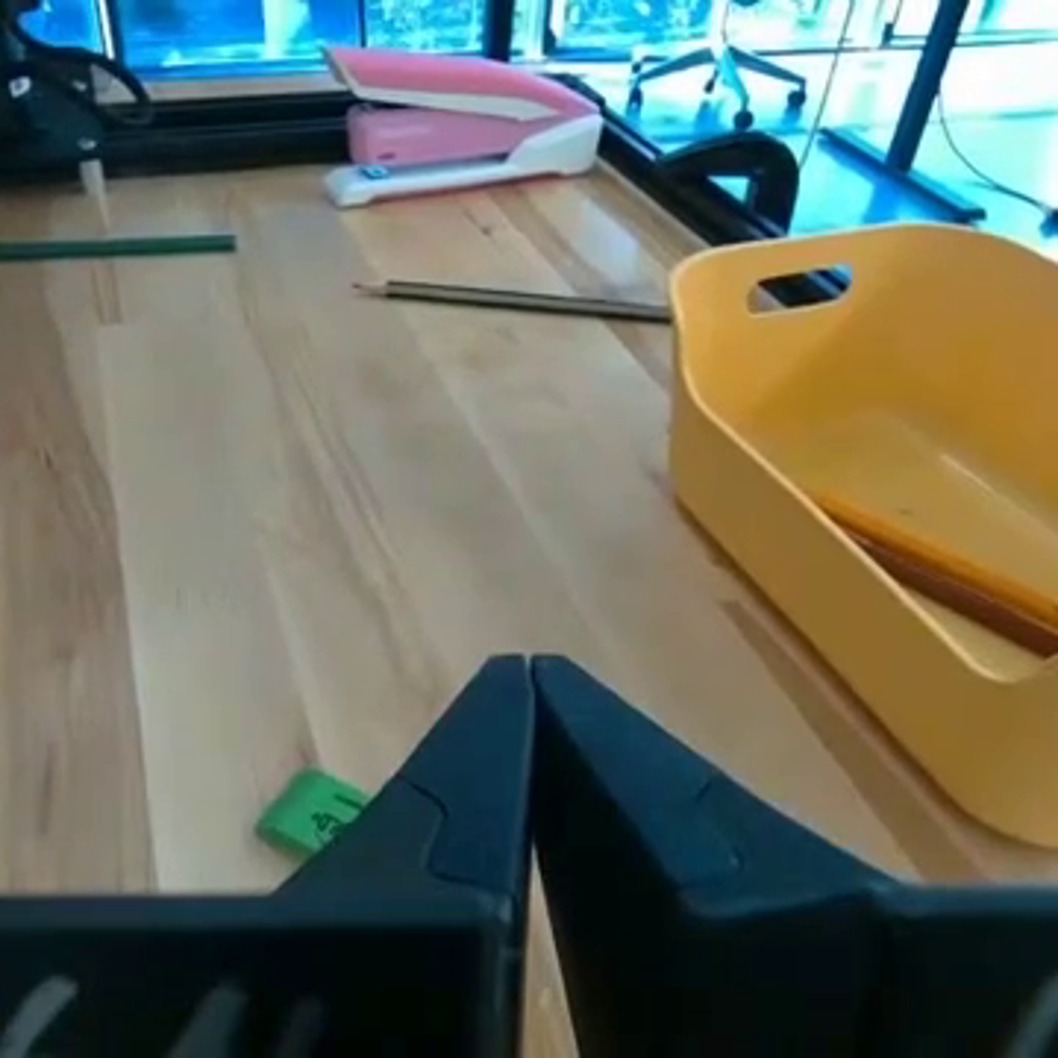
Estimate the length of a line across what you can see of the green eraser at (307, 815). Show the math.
Actual size ≈ 2.3 cm
Endpoints: (276, 850), (339, 780)
Size in the image = √((339 − 276)² + (850 − 780)²) = 94 px
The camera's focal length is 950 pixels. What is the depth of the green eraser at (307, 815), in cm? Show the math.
Distance from the camera = focal length × actual size ÷ size in the image = 950 × 2.3 ÷ 94 = 23.2 cm
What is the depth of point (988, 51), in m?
3.56
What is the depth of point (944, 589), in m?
0.30
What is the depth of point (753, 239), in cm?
48.9
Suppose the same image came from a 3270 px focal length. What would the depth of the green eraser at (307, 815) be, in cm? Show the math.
Distance from the camera = focal length × actual size ÷ size in the image = 3270 × 2.3 ÷ 94 = 80.0 cm
